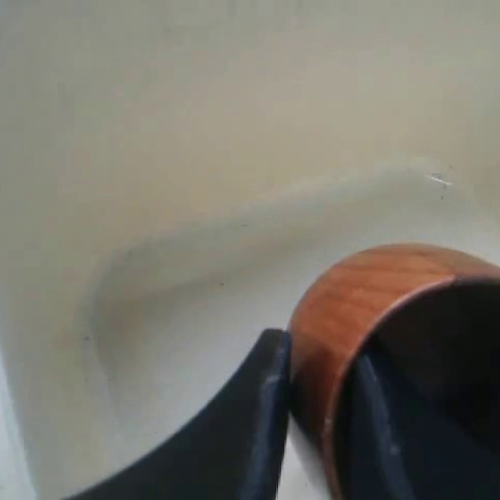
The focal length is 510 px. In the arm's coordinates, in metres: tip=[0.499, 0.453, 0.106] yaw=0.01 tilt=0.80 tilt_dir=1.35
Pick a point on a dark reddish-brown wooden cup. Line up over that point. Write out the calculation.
Dark reddish-brown wooden cup: pixel (433, 313)
Where the gripper would land: (320, 364)
Error right in the picture: about 0.029 m
Error up in the picture: about 0.015 m
Picture right, in the arm's axes = (cos(yaw), sin(yaw)) = (cos(0.01), sin(0.01)) = (1.000, 0.010)
Picture up, in the arm's axes = (-sin(yaw), cos(yaw)) = (-0.010, 1.000)
Move = error right * picture right + error up * picture up = 0.029 * (1.000, 0.010) + 0.015 * (-0.010, 1.000) = (0.029, 0.015) m
New position = tip + move = (0.499, 0.453) + (0.029, 0.015) = (0.528, 0.468) m
Distance to move = sqrt(0.029^2 + 0.015^2) = 0.033 m
Lined up already (within 0.02 m)? 0.033 >= 0.02, so no
